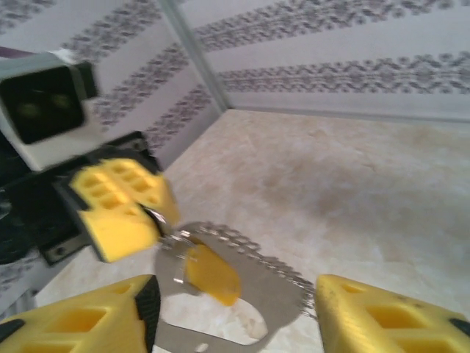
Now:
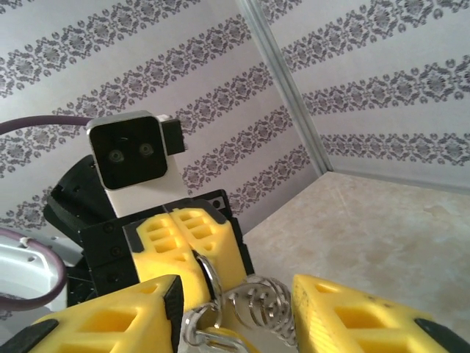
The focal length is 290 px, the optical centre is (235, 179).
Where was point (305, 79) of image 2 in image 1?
[195, 11]
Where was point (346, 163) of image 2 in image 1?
[244, 99]
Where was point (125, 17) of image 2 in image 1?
out of view
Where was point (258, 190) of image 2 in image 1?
[163, 134]
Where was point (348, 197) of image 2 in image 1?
[247, 131]
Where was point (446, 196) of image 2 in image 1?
[324, 121]
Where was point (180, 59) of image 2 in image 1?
out of view
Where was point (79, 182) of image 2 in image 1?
moved
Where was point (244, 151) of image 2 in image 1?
[140, 95]
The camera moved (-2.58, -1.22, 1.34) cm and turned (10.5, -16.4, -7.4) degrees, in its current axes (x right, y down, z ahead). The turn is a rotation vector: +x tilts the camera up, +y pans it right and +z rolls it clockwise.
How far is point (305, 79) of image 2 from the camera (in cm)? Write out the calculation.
Match in image 1: (195, 11)
Lens distortion: small
Without the rotation = (195, 11) rotated by (-10.5, 16.4, 7.4) degrees = (296, 76)
Shift in x = 296 − 305 = -9 px, too small to triangulate
Depth by eye ≈ 76.9 cm
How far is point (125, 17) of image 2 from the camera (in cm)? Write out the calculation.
Match in image 1: out of view, so can't triangulate
Depth by eye ≈ 66.4 cm
